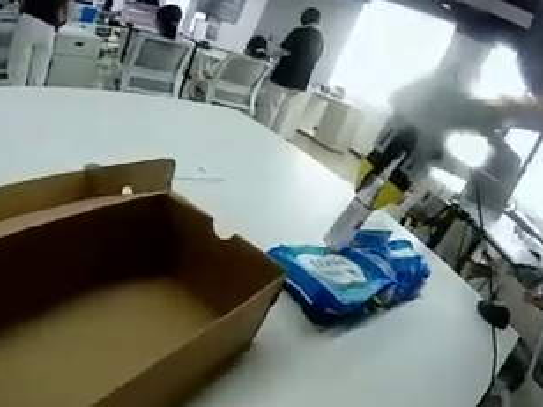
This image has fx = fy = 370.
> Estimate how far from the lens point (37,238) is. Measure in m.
Point (37,238) sits about 0.262 m away.
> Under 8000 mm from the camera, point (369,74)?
yes
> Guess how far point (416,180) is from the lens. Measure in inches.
About 18.2 in from the camera.
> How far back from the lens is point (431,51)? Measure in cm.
419.8 cm, roughly.
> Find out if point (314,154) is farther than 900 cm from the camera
no
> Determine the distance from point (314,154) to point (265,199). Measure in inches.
Just about 136.3 in.
